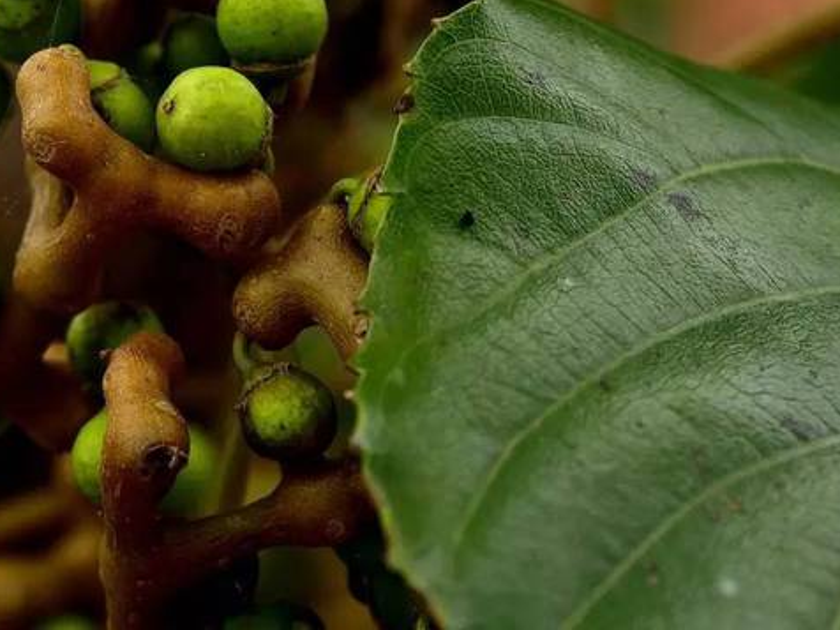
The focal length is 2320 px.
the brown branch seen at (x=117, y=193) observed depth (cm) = 14.7
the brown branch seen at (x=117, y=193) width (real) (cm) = 1.6
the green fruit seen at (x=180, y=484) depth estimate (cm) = 15.1
